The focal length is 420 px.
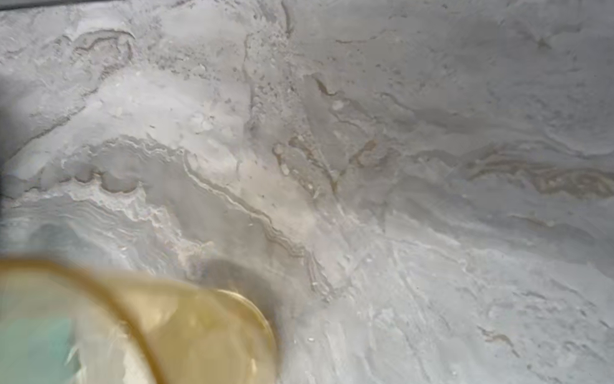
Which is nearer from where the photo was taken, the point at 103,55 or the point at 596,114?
the point at 596,114

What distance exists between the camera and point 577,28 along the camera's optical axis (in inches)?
8.69

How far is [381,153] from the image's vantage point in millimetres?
219

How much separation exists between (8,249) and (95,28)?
0.154 metres

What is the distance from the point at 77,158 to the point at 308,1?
16.9cm

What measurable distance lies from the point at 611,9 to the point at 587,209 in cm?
8.7

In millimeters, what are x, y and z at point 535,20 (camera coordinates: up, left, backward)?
(75, -102, -225)

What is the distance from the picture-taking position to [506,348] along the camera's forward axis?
0.193 meters

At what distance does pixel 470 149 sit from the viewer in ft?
0.703

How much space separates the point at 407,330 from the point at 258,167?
0.333 ft

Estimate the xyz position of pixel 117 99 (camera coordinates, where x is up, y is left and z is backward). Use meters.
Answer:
(0.057, 0.125, -0.253)

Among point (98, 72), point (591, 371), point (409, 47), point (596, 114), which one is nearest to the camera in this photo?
point (591, 371)

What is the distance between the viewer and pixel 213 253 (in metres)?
0.219

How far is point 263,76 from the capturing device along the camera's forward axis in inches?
9.45

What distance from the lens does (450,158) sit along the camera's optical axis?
0.214 metres

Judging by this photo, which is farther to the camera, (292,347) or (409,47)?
(409,47)

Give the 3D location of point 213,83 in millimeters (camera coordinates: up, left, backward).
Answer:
(61, 58, -244)

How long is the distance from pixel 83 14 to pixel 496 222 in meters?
0.284

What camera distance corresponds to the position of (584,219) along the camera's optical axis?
0.201 meters

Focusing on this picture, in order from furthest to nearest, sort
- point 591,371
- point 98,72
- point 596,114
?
point 98,72 → point 596,114 → point 591,371

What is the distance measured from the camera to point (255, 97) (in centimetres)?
23.7

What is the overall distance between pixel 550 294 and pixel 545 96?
8.1 cm
